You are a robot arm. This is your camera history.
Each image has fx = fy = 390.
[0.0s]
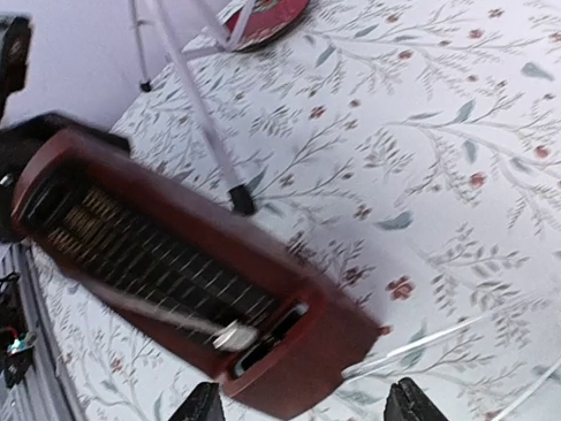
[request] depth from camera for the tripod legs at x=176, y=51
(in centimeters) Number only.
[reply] 31
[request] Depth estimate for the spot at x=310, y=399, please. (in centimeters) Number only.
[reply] 22
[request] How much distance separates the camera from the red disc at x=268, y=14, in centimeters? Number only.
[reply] 53
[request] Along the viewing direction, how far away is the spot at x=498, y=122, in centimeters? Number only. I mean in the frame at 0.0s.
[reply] 26
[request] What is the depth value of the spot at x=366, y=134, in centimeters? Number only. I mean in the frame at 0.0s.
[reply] 32
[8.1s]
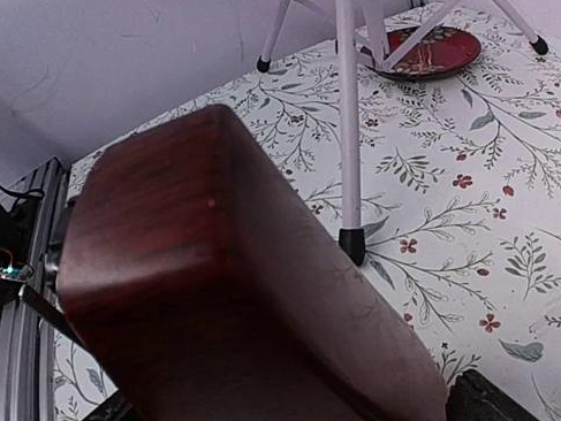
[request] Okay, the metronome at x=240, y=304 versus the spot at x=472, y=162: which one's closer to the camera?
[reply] metronome at x=240, y=304
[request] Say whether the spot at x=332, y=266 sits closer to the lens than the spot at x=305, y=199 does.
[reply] Yes.
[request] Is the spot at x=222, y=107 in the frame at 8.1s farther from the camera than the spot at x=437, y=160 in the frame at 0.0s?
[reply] No.
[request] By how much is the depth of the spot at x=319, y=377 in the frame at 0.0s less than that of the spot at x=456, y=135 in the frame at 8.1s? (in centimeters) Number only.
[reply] 13
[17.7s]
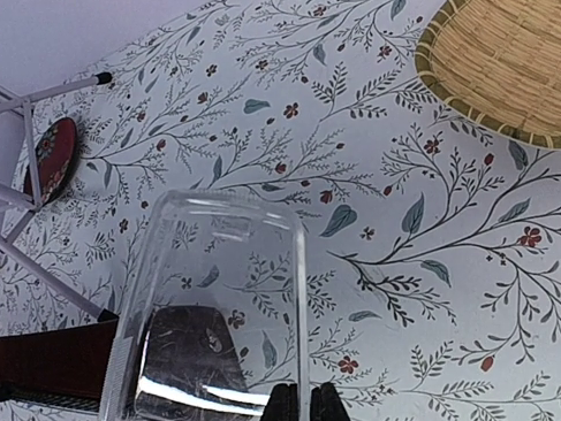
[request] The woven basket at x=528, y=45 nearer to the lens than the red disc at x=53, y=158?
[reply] Yes.
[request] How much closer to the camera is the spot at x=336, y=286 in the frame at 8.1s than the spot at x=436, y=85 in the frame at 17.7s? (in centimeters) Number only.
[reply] 20
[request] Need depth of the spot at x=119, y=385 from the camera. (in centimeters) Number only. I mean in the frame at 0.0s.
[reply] 32
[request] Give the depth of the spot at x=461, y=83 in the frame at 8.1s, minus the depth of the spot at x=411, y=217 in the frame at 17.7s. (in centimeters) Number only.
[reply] 11
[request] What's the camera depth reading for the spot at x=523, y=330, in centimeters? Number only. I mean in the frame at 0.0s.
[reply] 19
